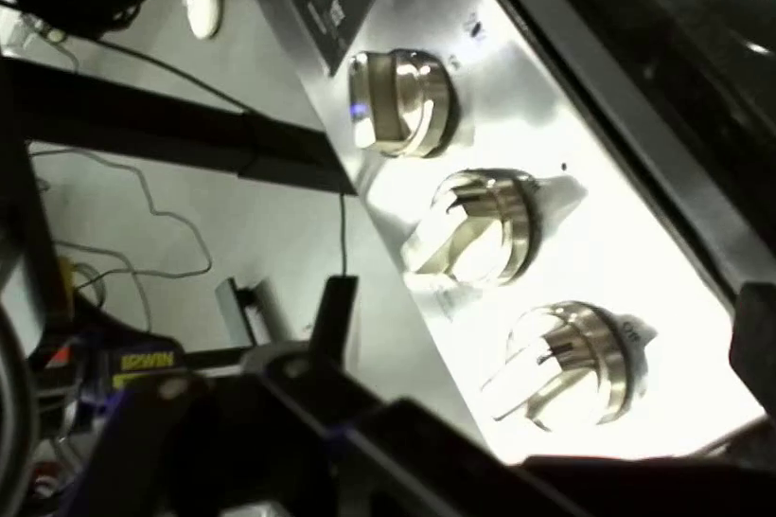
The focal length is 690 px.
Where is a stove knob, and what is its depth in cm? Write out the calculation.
Position in the image: (562, 382)
Edges: (549, 430), (574, 302)
Size in pixels = √((574 − 549)² + (430 − 302)²) = 130 px
Real size ≈ 5.1 cm
Distance = focal length × real size / size in pixels = 690 × 5.1 / 130 = 27.1 cm
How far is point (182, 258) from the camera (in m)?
2.011
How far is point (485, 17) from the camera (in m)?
0.297
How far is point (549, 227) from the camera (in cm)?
28.4
